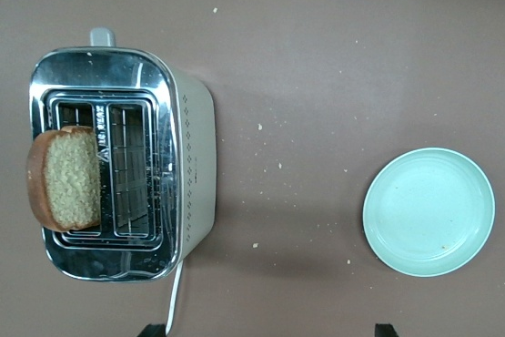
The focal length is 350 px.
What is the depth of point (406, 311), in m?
0.576
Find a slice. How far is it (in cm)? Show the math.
Location: (64, 162)
Edge pixels: (63, 127), (63, 231)
Span in pixels = 231 - 127 = 104 px
Real span ≈ 10.1 cm
Distance from the camera = focal length * real span / span in pixels = 350 * 10.1 / 104 = 34.0 cm
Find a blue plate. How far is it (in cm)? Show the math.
Location: (429, 203)
Edge pixels: (363, 212), (494, 212)
Span in pixels = 494 - 363 = 131 px
Real span ≈ 19.7 cm
Distance from the camera = focal length * real span / span in pixels = 350 * 19.7 / 131 = 52.6 cm
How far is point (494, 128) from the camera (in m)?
0.525
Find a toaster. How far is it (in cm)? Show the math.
Location: (148, 112)
Edge pixels: (119, 47), (129, 280)
Span in pixels = sqrt((129 - 119)^2 + (280 - 47)^2) = 233 px
Real span ≈ 24.0 cm
Distance from the camera = focal length * real span / span in pixels = 350 * 24.0 / 233 = 36.1 cm
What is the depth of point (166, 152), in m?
0.358
